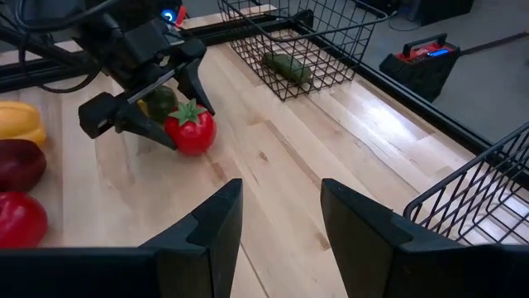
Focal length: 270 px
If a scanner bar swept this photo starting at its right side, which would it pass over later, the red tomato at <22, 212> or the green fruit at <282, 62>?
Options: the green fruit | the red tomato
the red tomato
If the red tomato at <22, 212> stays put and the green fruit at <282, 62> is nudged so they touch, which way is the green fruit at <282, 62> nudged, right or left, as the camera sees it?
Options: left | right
left
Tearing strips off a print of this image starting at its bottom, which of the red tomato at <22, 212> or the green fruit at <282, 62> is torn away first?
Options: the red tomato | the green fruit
the red tomato
